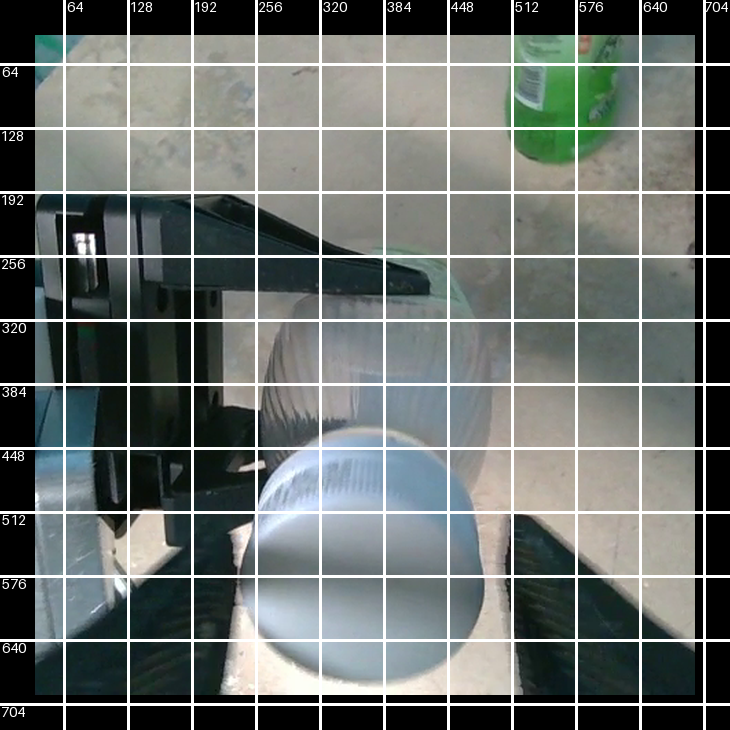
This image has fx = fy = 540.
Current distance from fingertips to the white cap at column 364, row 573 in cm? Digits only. 1.2
